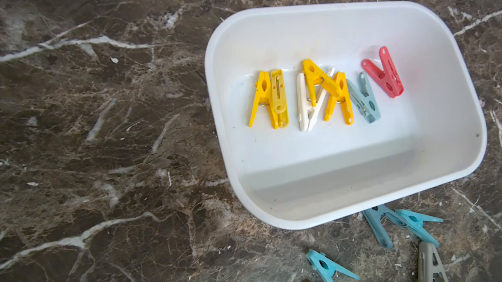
The breadth of the white storage box at pixel (304, 178) is about 16.1cm.
Looking through the camera, the yellow clothespin at pixel (317, 77) is about 22.4cm away.
